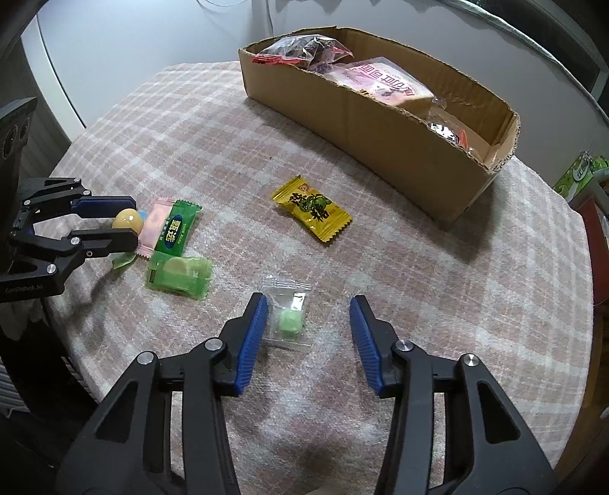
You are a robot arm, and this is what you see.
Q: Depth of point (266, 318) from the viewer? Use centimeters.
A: Its depth is about 11.4 centimetres.
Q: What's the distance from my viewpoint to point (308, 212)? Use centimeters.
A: Around 14.6 centimetres.
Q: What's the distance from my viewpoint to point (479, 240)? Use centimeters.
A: I'd say 14.4 centimetres.
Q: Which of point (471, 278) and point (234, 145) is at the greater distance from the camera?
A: The more distant is point (234, 145).
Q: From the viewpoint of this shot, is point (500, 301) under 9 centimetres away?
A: no
